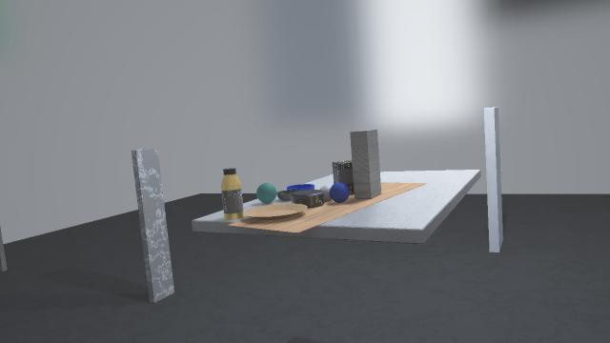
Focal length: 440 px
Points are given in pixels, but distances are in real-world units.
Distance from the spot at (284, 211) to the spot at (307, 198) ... 7.3 cm
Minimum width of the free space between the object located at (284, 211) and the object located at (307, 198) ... 1.1 cm
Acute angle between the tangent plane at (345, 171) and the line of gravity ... 1°
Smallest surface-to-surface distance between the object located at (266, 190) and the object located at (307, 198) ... 7.6 cm
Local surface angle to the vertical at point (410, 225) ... 88°
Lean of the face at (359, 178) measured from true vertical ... 0°
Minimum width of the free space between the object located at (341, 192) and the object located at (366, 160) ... 3.0 cm
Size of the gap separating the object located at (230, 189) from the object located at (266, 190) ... 13.2 cm
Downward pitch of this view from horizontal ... 6°
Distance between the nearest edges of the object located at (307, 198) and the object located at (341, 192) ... 1.5 cm
